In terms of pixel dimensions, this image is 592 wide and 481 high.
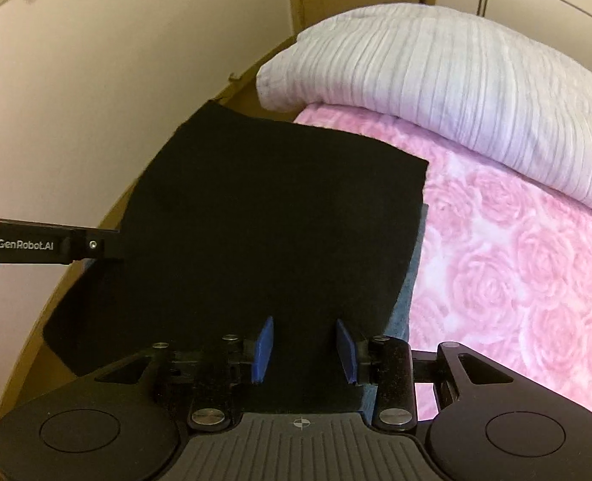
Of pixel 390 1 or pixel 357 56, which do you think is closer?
pixel 357 56

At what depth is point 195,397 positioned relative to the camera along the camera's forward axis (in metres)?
0.064

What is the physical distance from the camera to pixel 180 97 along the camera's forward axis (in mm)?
1295

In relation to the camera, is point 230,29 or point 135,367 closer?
point 135,367

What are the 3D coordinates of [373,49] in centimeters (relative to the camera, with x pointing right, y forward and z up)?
(14.8, 51.6, 36.7)

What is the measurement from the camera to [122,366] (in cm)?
7.5

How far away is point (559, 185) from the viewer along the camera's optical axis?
1.370 feet

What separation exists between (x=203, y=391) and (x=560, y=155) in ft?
1.998

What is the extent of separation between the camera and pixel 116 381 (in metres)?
0.070

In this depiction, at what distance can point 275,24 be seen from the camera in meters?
1.692

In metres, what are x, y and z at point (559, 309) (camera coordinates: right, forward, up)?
(0.373, 0.325, -0.095)

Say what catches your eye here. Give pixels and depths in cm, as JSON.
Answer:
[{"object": "pink rose-patterned cover", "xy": [524, 252], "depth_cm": 37.8}, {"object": "cream wall", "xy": [111, 60], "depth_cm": 86.4}]

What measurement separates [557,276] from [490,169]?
218 mm

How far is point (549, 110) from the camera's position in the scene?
0.393 metres

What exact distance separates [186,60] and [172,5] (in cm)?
29.3

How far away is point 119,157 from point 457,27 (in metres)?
1.229

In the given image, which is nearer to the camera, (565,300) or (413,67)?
(565,300)

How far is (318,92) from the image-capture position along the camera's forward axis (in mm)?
555
